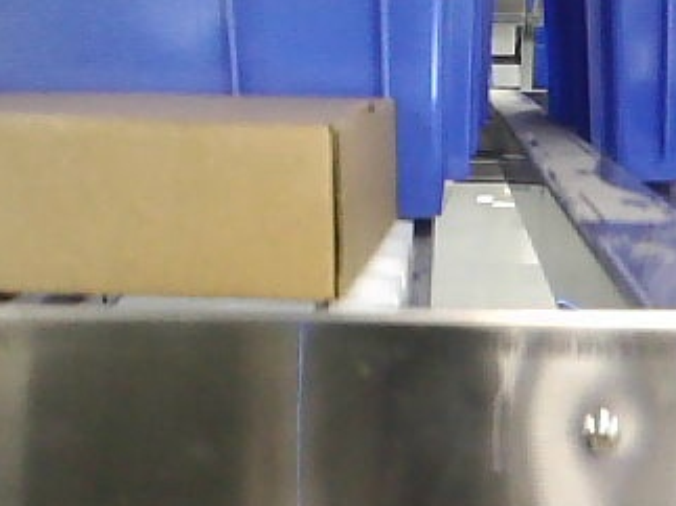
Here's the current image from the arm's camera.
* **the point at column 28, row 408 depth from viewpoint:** 23.3 cm
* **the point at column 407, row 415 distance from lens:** 22.4 cm
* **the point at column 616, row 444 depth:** 22.0 cm
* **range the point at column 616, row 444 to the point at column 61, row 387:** 12.1 cm
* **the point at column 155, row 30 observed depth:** 45.2 cm
